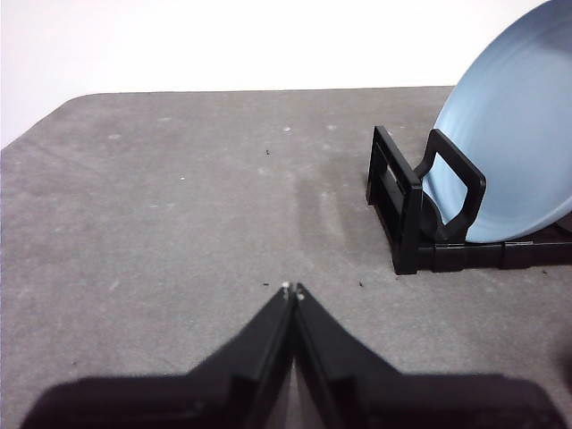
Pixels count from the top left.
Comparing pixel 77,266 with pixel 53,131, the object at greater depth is pixel 53,131.
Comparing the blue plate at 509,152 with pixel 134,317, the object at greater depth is the blue plate at 509,152.
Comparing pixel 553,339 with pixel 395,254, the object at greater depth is pixel 395,254.
